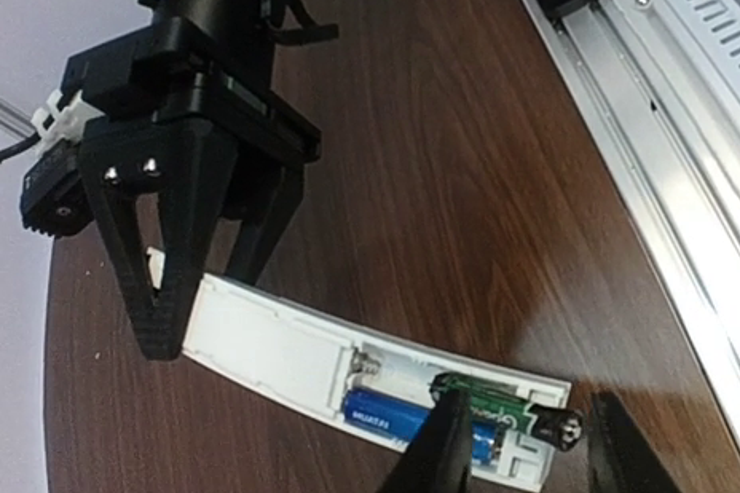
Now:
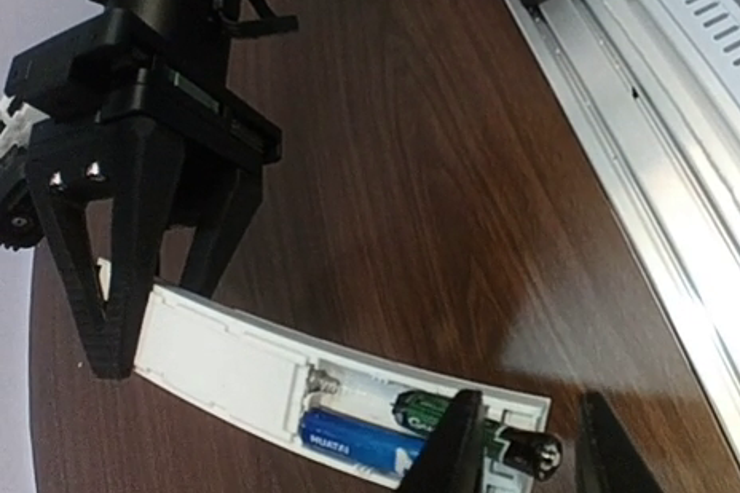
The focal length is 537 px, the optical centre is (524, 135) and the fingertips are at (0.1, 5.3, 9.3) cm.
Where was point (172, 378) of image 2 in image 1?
[219, 359]
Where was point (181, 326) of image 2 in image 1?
[230, 311]
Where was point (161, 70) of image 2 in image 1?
[217, 76]
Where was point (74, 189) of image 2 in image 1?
[128, 182]
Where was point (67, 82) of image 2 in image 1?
[127, 83]
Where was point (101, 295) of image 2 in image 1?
[150, 282]
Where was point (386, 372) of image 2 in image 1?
[425, 355]
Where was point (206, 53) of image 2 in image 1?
[255, 59]
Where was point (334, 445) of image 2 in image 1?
[374, 421]
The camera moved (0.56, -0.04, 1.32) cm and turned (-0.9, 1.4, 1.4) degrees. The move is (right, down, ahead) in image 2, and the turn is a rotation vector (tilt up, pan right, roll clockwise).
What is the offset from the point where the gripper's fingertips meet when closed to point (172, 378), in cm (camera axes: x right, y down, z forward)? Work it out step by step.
Same point in image 1: (219, 359)
Lens distortion: too large to triangulate
Depth ≈ 12.0 cm
Right of the camera ≈ -10.0 cm
Down from the camera ≈ 6.9 cm
From the fingertips = (right, down, depth) − fingertips = (-10.0, 6.9, 12.0) − (0.1, 5.3, 9.3) = (-10.1, 1.6, 2.7) cm
Between the fingers? no
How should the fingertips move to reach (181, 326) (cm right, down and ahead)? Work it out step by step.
Same point in image 1: (230, 311)
Lens distortion: too large to triangulate
Depth ≈ 12.5 cm
Right of the camera ≈ -9.8 cm
Down from the camera ≈ 5.4 cm
From the fingertips = (right, down, depth) − fingertips = (-9.8, 5.4, 12.5) − (0.1, 5.3, 9.3) = (-9.9, 0.1, 3.2) cm
Between the fingers? no
